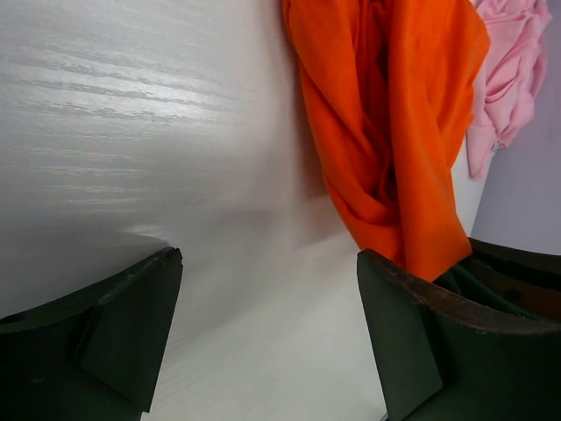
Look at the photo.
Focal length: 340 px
Input: Relative to the surface at (210, 60), how far back does the surface at (181, 399) sit? (Unit: centimetres)
Output: ~4.0 cm.
Input: Which one is deeper in the image, the surface at (385, 110) or the surface at (387, 368)?
Output: The surface at (385, 110).
Input: How far back from the lens is the surface at (142, 33)? (Unit: centimetres)
Output: ~11.5 cm.
